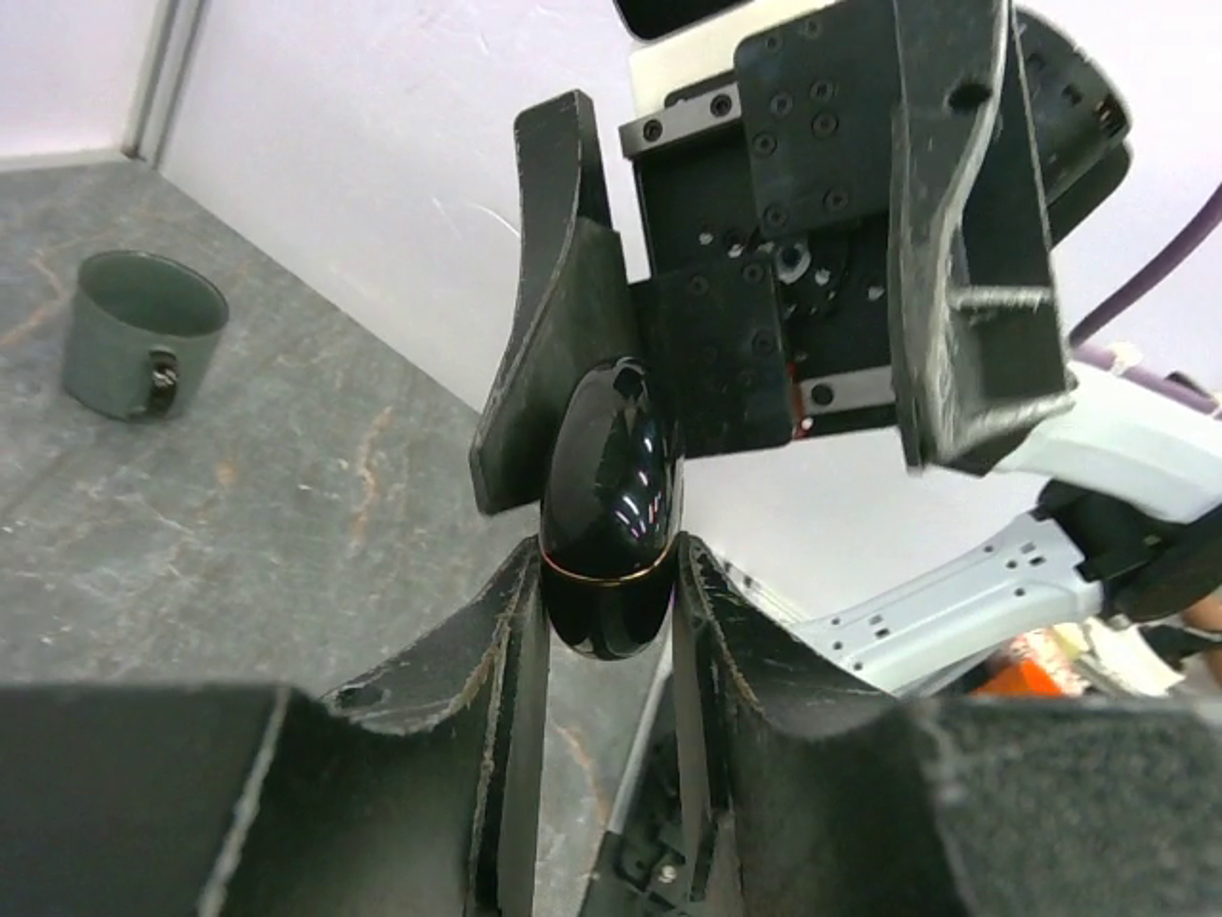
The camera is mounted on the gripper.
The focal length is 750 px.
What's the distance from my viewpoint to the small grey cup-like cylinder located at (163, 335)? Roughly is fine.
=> 48 cm or so.
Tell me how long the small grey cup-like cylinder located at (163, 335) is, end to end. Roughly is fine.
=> It measures roughly 12 cm.
